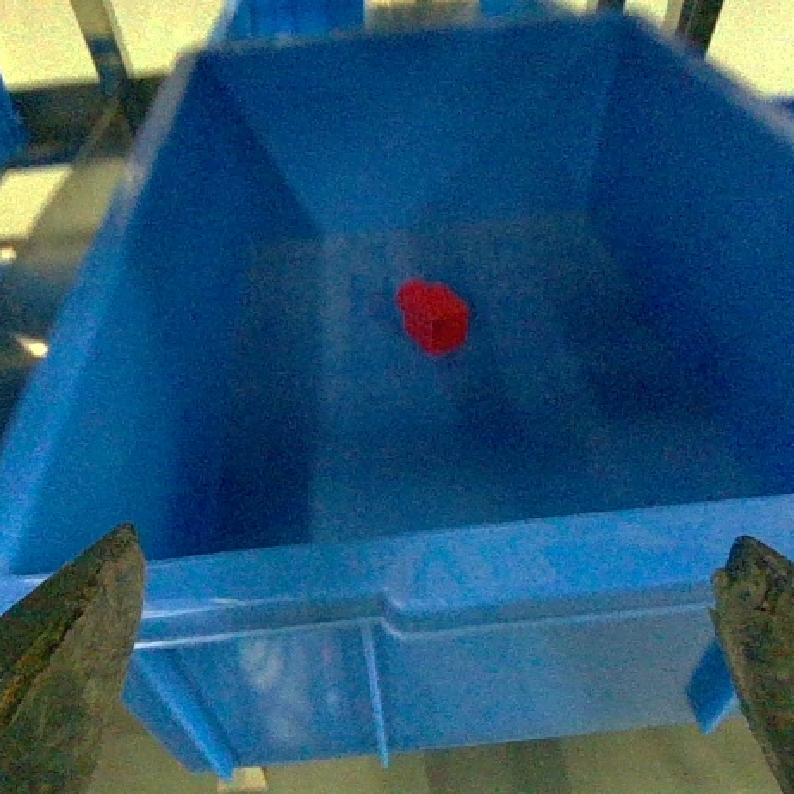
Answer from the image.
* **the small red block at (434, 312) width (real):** 4 centimeters
